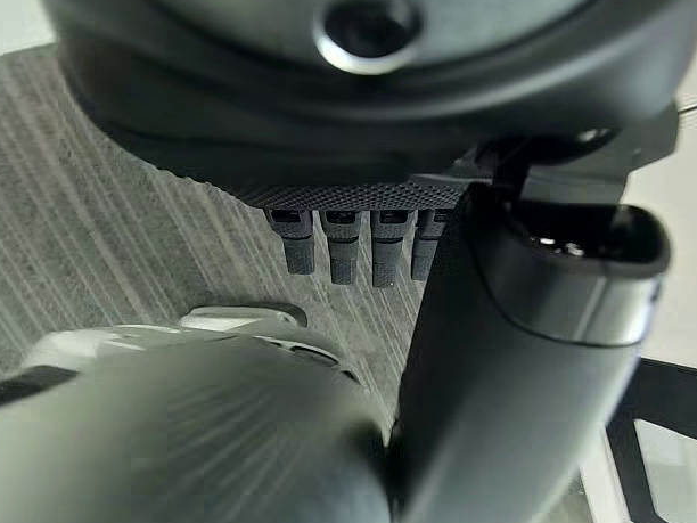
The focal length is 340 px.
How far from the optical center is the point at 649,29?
38 mm

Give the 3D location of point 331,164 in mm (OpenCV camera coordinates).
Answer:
(-3, -18, 67)

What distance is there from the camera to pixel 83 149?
526mm

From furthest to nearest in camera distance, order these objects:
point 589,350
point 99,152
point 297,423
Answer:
point 99,152 → point 297,423 → point 589,350

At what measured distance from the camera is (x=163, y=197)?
56.2 centimetres

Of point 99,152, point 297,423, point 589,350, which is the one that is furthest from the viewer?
point 99,152

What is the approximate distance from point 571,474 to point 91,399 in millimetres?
97

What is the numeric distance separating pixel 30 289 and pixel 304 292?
399 millimetres

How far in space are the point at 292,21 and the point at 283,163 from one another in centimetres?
2.7

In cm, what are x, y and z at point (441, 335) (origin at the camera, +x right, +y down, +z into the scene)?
(1.7, 1.4, 6.3)

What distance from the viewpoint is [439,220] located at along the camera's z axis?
5.42 inches

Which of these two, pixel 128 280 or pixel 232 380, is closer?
pixel 232 380

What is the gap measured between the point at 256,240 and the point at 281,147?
0.569 m

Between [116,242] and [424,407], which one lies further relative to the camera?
[116,242]

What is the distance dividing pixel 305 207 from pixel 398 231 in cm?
5.4

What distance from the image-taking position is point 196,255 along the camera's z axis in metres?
0.583

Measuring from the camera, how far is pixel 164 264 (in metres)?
0.570

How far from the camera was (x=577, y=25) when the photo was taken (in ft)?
0.130

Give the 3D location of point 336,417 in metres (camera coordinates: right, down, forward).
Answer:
(-0.003, 0.040, 0.088)

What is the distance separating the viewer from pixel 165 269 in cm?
57.1

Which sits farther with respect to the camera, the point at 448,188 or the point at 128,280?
the point at 128,280

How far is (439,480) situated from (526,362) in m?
0.036

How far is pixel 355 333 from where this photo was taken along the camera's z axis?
2.231 ft
